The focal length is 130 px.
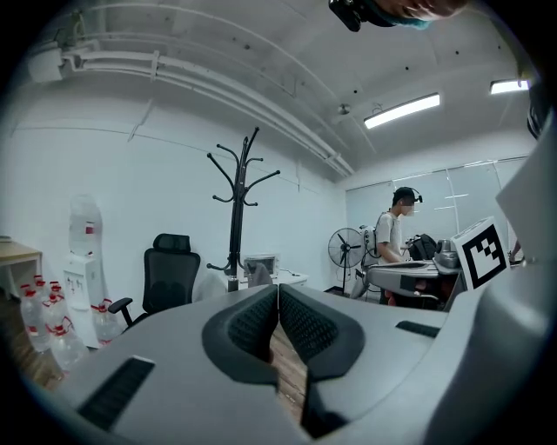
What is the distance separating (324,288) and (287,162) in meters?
2.95

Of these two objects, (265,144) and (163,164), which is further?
(265,144)

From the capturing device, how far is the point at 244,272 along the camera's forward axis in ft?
3.81

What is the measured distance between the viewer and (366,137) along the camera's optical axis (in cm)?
213.9

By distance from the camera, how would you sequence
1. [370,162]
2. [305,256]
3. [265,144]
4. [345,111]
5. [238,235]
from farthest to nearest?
1. [370,162]
2. [305,256]
3. [265,144]
4. [345,111]
5. [238,235]

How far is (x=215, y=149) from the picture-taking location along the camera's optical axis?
154.6 cm

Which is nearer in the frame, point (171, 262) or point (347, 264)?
point (171, 262)

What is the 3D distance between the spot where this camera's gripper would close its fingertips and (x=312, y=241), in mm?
2635

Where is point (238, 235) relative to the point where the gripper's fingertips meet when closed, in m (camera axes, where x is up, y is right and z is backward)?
(-0.016, -0.204, -0.516)

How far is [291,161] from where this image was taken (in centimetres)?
252.3

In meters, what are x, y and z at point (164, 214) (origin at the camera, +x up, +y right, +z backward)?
(0.081, -1.204, -1.134)

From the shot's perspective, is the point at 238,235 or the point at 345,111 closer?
the point at 238,235

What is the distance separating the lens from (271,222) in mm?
2038

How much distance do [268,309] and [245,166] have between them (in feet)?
2.45

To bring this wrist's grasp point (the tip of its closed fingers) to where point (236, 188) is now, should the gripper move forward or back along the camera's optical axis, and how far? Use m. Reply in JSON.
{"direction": "forward", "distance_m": 0.548}

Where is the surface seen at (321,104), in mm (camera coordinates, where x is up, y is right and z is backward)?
(2484, 902, -2156)

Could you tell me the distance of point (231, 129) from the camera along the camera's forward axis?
1722mm

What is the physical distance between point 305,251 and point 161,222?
7.484 ft

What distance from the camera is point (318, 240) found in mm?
2793

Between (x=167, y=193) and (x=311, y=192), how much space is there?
2549 mm

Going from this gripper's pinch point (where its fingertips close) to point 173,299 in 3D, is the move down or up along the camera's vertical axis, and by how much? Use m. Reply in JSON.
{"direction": "down", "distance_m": 0.649}

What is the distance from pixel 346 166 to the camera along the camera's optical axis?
9.356 feet

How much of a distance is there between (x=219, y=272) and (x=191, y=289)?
414 millimetres

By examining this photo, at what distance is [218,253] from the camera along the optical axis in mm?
1468

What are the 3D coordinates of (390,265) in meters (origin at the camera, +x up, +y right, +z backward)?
(-0.071, 0.180, -0.170)

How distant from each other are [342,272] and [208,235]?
10.066 feet

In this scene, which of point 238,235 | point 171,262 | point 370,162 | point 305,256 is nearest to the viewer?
point 238,235
